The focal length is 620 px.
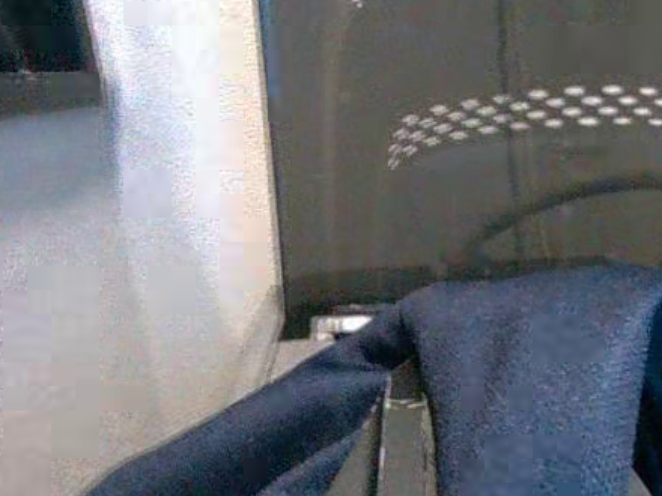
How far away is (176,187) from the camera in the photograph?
0.614m

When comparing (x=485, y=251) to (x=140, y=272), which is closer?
(x=485, y=251)

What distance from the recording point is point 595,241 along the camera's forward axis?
1.381ft

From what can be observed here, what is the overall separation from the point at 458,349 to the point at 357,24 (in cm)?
36.8

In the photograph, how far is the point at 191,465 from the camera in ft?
0.396

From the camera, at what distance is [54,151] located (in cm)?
46.5

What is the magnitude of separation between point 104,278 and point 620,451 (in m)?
0.500

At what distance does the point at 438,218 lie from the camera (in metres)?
0.429

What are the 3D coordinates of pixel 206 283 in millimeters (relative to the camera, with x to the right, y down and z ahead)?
(-124, 36, 631)

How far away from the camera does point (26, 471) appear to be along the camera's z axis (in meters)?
0.388

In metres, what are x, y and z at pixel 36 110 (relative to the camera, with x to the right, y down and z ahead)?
(-0.201, -0.094, 0.448)

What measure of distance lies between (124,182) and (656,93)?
433mm

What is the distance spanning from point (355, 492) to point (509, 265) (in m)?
0.382

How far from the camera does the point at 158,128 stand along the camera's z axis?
0.595 m

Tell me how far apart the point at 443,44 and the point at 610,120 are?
0.125 metres

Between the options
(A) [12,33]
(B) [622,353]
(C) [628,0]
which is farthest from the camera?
(A) [12,33]

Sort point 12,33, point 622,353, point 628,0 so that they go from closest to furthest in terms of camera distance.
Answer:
point 622,353 < point 628,0 < point 12,33

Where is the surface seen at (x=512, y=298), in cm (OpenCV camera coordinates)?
(2.7, 0.7, 8.9)

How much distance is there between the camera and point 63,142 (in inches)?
18.78

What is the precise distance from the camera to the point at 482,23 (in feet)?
1.325

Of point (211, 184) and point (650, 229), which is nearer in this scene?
point (650, 229)

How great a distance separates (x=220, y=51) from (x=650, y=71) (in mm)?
367

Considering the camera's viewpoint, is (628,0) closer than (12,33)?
Yes
